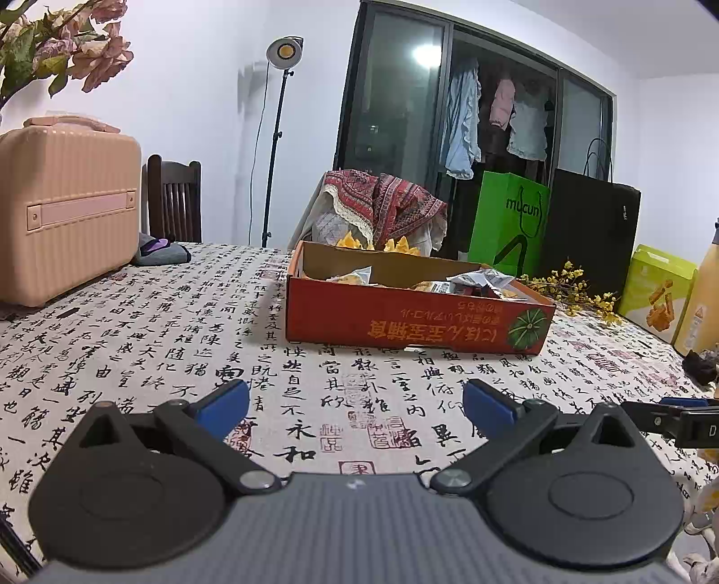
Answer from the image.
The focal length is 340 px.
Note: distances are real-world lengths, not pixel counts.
straight-line distance the spot at (x=261, y=199) to the spot at (x=110, y=431): 1.86 metres.
dist the spot at (x=107, y=273) to the spot at (x=466, y=181): 3.03 metres.
the spot at (x=270, y=410) / the spot at (x=125, y=174) distance: 0.47 metres.
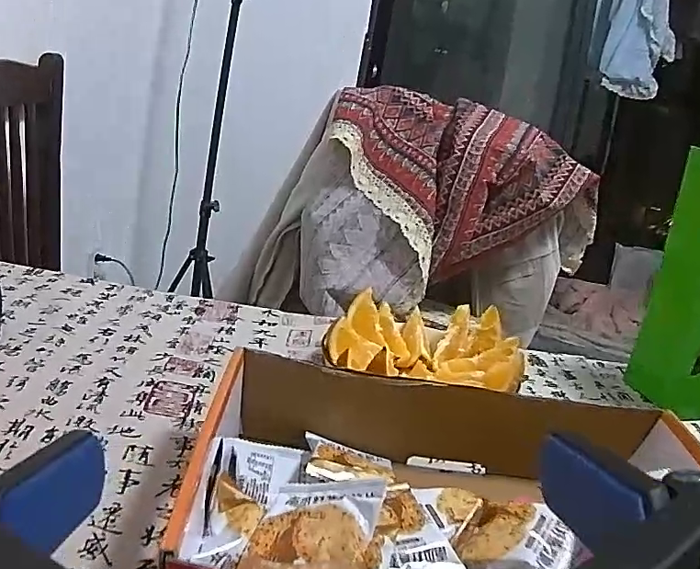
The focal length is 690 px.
straight-line distance the spot at (x=231, y=519) to the spot at (x=424, y=195): 0.93 metres.
dist the spot at (x=138, y=220) to the spot at (x=14, y=393): 1.47 metres.
the spot at (x=626, y=382) / the spot at (x=124, y=33) distance: 1.35 metres.
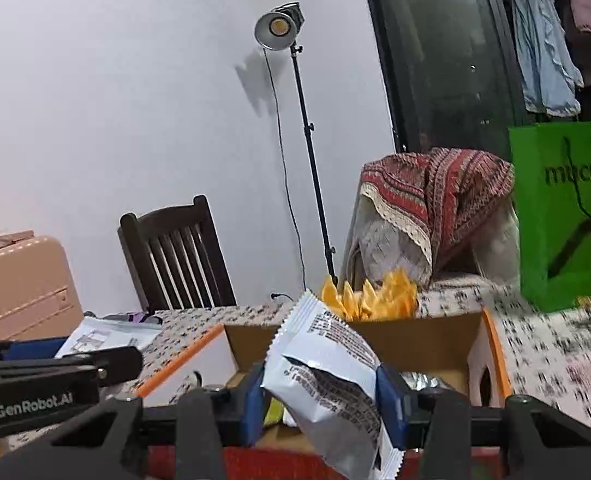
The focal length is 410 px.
straight-line distance the spot at (x=470, y=4) to the spot at (x=407, y=209): 1.37 metres.
dist the spot at (x=378, y=350) to the spot at (x=204, y=227): 0.97 metres.
the spot at (x=513, y=21) / the spot at (x=114, y=204) distance: 2.53 metres.
